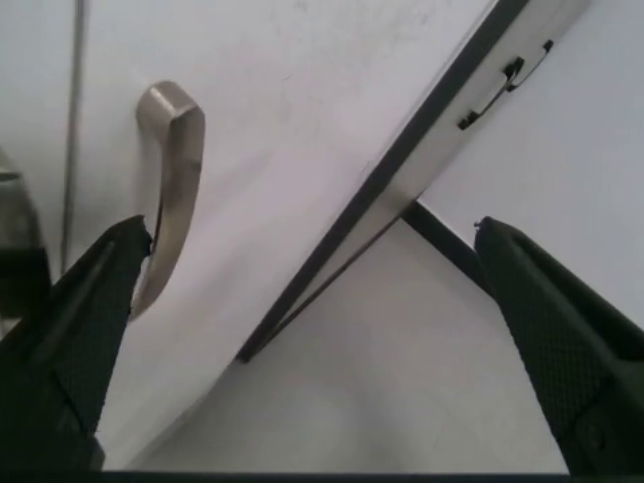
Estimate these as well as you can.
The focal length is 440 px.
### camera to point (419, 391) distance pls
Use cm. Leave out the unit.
89.9

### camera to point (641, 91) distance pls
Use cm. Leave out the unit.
77.6

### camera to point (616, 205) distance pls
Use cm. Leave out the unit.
87.1

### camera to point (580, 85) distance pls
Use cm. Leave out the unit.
81.2

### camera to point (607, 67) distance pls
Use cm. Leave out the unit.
78.1

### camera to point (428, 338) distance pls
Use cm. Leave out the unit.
100.0

